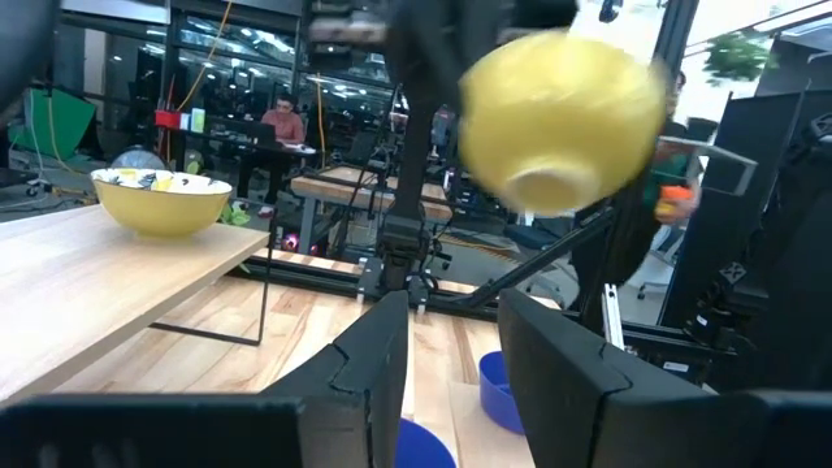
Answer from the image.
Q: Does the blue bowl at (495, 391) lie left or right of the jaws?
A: Right.
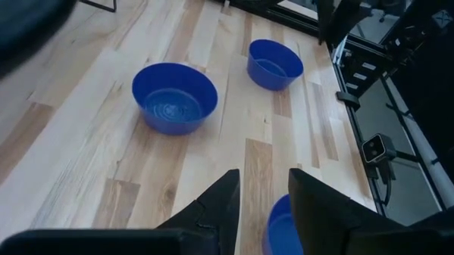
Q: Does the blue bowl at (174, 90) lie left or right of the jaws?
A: Left.
